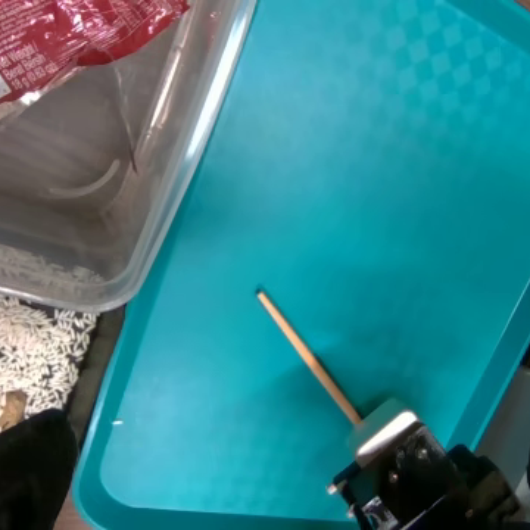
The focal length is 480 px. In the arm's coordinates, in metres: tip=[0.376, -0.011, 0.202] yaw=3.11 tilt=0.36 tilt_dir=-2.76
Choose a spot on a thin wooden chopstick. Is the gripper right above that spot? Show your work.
Thin wooden chopstick: pixel (274, 311)
Spot straight below the gripper: (187, 218)
Error right in the image ≈ 0.052 m
Error up in the image ≈ -0.064 m
Image right, in the arm's axes = (cos(yaw), sin(yaw)) = (cos(3.11), sin(3.11)) = (-1.000, 0.032)
Image up, in the arm's axes = (-sin(yaw), cos(yaw)) = (-0.032, -1.000)
Move = error right × image right + error up × image up = 0.052 × (-1.000, 0.032) + (-0.064) × (-0.032, -1.000) = (-0.050, 0.066) m
Goal = tip + move = (0.376, -0.011) + (-0.050, 0.066) = (0.326, 0.055) m
Distance to move = √((-0.050)² + 0.066²) = 0.083 m
Lined up (within 0.02 m)? 0.083 ≥ 0.02, so no
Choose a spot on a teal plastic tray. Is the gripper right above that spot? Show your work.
Teal plastic tray: pixel (417, 147)
Spot straight below the gripper: (187, 218)
Error right in the image ≈ 0.149 m
Error up in the image ≈ 0.040 m
Image right, in the arm's axes = (cos(yaw), sin(yaw)) = (cos(3.11), sin(3.11)) = (-1.000, 0.032)
Image up, in the arm's axes = (-sin(yaw), cos(yaw)) = (-0.032, -1.000)
Move = error right × image right + error up × image up = 0.149 × (-1.000, 0.032) + 0.040 × (-0.032, -1.000) = (-0.150, -0.035) m
Goal = tip + move = (0.376, -0.011) + (-0.150, -0.035) = (0.226, -0.046) m
Distance to move = √((-0.150)² + (-0.035)²) = 0.154 m
Lined up (within 0.02 m)? 0.154 ≥ 0.02, so no
